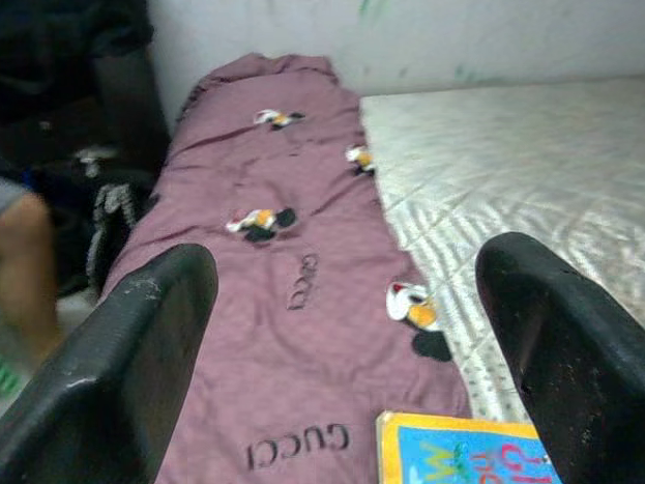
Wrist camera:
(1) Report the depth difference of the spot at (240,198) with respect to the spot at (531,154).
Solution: That's about -12.6 cm.
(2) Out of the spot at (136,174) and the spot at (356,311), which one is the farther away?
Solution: The spot at (136,174) is deeper.
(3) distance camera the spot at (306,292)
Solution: It's 56.7 cm away.
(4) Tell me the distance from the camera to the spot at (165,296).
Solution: Somewhere near 7.2 cm.
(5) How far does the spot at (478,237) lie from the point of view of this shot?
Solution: Around 68.6 cm.
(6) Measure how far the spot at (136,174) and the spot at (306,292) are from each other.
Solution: I get 68.3 cm.
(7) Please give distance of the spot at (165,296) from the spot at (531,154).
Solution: 99.3 cm
